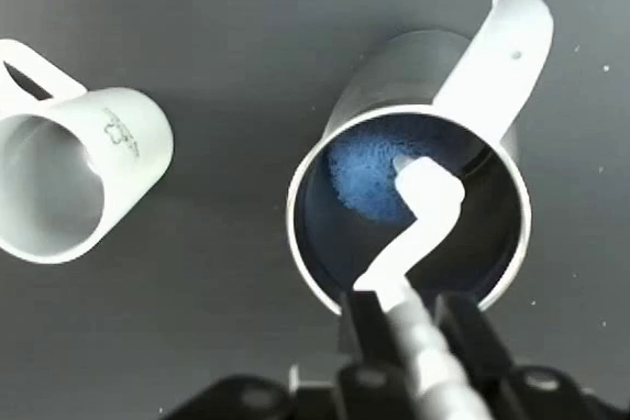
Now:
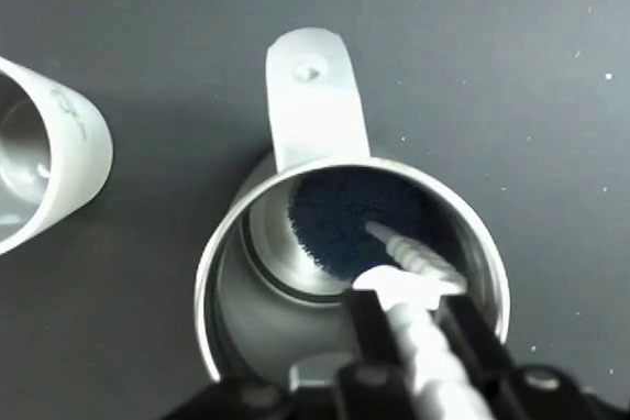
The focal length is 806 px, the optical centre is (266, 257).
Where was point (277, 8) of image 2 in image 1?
[303, 17]
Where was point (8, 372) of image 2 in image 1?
[105, 311]
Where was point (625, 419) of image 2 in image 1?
on the gripper
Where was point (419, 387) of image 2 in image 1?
moved
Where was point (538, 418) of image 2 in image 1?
on the gripper
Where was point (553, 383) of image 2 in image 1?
on the gripper
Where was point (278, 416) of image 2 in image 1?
on the gripper
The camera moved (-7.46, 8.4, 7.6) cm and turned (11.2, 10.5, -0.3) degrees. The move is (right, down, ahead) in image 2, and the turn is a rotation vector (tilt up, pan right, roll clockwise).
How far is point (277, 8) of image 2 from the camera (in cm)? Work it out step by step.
Match in image 1: (303, 17)
Lens distortion: small
Without the rotation = (303, 17) rotated by (-11.2, -10.5, 0.3) degrees = (156, 180)
Disparity in y = 180 − 8 = 172 px
Pixels from centre = 180 − 257 = -77 px
Depth = (focal length × move down − pixels from centre × move ahead) ÷ disparity = (806 × 8.4 − (-77) × 7.6) ÷ 172 = (6770.4 − (-585.2)) ÷ 172 = 7355.6 ÷ 172 = 42.8 cm
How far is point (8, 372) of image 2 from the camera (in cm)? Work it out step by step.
Match in image 1: (105, 311)
Lens distortion: small
Without the rotation = (105, 311) rotated by (-11.2, -10.5, 0.3) degrees = (-66, 481)
Disparity in y = 481 − 372 = 109 px
Pixels from centre = 481 − 257 = 224 px
Depth = (focal length × move down − pixels from centre × move ahead) ÷ disparity = (806 × 8.4 − 224 × 7.6) ÷ 109 = (6770.4 − 1702.4) ÷ 109 = 5068 ÷ 109 = 46.5 cm
